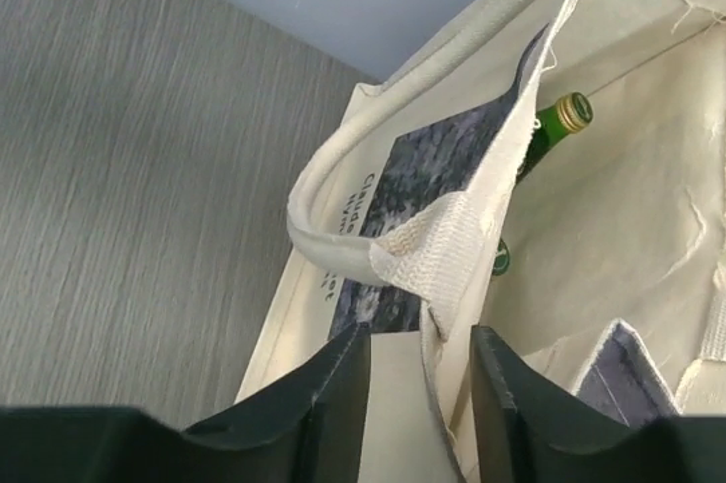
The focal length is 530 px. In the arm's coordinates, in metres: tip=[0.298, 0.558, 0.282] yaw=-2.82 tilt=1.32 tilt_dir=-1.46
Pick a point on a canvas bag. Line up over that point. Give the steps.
Canvas bag: pixel (638, 288)
Where the gripper would land: (418, 336)
Gap right in the picture: about 0.188 m
Gap up in the picture: about 0.067 m
Picture right, in the arm's axes = (cos(yaw), sin(yaw)) = (cos(-2.82), sin(-2.82)) = (-0.949, -0.316)
Picture up, in the arm's axes = (-sin(yaw), cos(yaw)) = (0.316, -0.949)
Move = gap right * picture right + gap up * picture up = 0.188 * (-0.949, -0.316) + 0.067 * (0.316, -0.949) = (-0.157, -0.123) m
Target = tip + move = (0.298, 0.558) + (-0.157, -0.123) = (0.141, 0.435) m
Length of the move = sqrt((-0.157)^2 + (-0.123)^2) = 0.199 m
Lined up before moving (within 0.02 m)? 0.199 >= 0.02, so no
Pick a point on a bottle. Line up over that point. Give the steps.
Bottle: pixel (567, 117)
Where the gripper would land: (418, 336)
Gap right in the picture: about 0.185 m
Gap up in the picture: about 0.208 m
Picture right, in the arm's axes = (cos(yaw), sin(yaw)) = (cos(-2.82), sin(-2.82)) = (-0.949, -0.316)
Picture up, in the arm's axes = (-sin(yaw), cos(yaw)) = (0.316, -0.949)
Move = gap right * picture right + gap up * picture up = 0.185 * (-0.949, -0.316) + 0.208 * (0.316, -0.949) = (-0.110, -0.256) m
Target = tip + move = (0.298, 0.558) + (-0.110, -0.256) = (0.188, 0.302) m
Length of the move = sqrt((-0.110)^2 + (-0.256)^2) = 0.279 m
Lined up before moving (within 0.02 m)? 0.279 >= 0.02, so no
